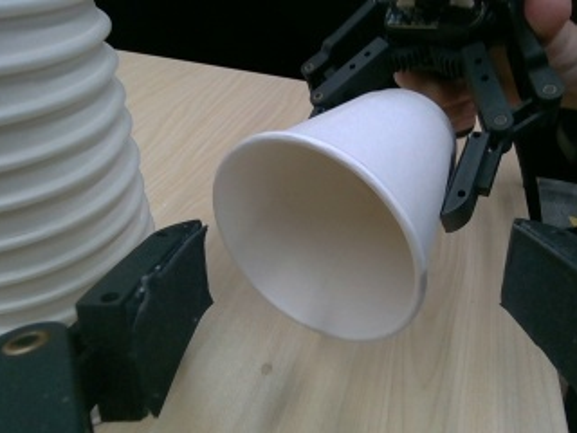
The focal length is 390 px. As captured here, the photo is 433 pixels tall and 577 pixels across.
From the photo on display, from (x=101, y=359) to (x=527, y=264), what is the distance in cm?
7.9

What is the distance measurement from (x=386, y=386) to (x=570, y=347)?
0.498 feet

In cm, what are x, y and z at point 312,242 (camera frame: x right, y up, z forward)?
(1.0, -1.1, 15.8)

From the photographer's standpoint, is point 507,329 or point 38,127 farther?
point 507,329

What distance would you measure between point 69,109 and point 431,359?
0.201 meters

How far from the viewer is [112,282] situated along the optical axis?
73 millimetres

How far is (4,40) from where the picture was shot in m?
0.097

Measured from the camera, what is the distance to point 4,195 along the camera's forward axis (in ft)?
0.362

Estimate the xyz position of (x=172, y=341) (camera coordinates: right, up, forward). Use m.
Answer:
(-0.023, -0.025, 0.080)

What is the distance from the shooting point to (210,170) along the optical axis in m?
0.350

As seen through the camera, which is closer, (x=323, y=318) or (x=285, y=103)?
(x=323, y=318)

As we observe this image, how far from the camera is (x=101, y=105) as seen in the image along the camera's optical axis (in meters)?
0.125

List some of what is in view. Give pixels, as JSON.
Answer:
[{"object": "cup", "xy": [341, 237]}]

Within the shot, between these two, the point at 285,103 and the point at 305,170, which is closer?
the point at 305,170

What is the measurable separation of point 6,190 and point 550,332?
0.435 ft

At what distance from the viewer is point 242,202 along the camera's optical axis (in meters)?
0.147

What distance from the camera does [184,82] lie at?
19.81 inches

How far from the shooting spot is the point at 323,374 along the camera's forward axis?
0.669 ft
